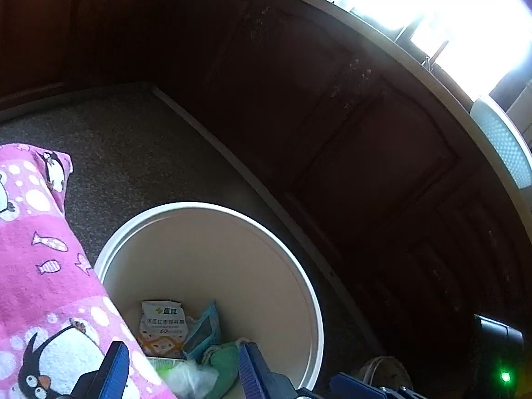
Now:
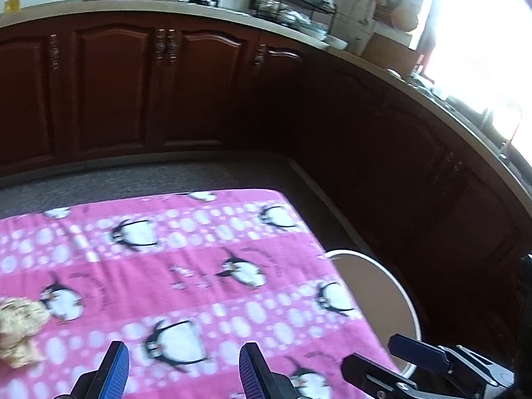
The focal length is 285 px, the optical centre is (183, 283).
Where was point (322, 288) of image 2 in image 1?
[35, 354]
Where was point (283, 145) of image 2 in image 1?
[146, 73]
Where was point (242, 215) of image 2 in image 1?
out of view
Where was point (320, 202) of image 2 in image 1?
[193, 130]
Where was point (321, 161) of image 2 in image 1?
[190, 84]
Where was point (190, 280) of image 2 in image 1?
out of view
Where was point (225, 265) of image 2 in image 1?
out of view
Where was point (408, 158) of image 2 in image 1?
[299, 68]
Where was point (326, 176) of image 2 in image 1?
[197, 99]
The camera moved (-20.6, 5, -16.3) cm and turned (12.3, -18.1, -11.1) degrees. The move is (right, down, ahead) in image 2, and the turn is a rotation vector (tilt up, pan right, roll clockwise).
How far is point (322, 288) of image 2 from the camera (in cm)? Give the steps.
In image 1: (35, 354)
Lens distortion: too large to triangulate
Depth ≈ 30.4 cm
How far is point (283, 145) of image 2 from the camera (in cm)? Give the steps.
In image 1: (146, 73)
Lens distortion: too large to triangulate
Depth ≈ 141.7 cm
